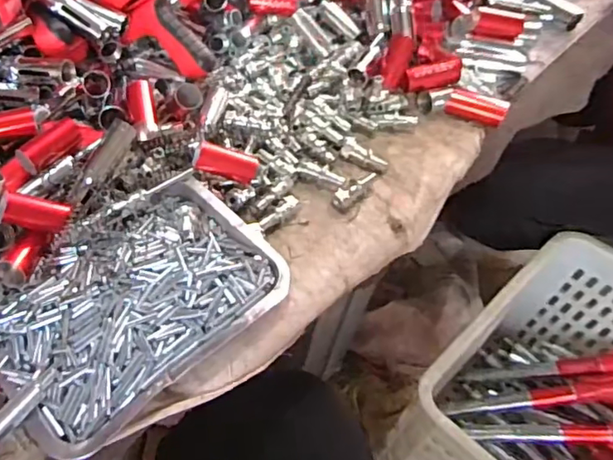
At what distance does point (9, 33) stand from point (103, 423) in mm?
414

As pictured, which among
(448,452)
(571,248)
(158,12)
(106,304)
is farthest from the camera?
(571,248)

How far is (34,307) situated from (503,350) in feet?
3.055

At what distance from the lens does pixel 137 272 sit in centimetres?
46.6

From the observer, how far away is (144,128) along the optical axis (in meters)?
0.539

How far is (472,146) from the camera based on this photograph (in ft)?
2.185

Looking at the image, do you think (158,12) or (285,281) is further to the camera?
(158,12)

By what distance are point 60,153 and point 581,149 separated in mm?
765

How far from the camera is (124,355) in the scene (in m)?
0.431

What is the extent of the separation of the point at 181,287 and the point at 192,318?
30 millimetres

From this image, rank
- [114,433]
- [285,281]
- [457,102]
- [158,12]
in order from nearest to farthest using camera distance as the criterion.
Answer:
1. [114,433]
2. [285,281]
3. [158,12]
4. [457,102]

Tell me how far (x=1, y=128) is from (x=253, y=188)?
0.269 m

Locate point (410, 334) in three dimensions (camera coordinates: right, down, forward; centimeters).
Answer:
(16.3, 17.8, 100.6)

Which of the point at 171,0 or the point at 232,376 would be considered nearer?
the point at 232,376

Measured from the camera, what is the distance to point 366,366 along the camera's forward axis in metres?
0.999

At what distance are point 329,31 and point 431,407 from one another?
506 millimetres

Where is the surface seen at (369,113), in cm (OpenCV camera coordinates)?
(6.6, -13.8, 66.5)

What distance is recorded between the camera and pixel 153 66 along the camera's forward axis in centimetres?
65.0

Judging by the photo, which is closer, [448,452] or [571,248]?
[448,452]

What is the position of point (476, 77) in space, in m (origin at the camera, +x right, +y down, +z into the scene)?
(0.197, -0.189, 0.725)

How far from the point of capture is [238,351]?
478 millimetres

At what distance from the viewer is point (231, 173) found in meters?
0.538

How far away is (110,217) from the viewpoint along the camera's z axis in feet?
1.598
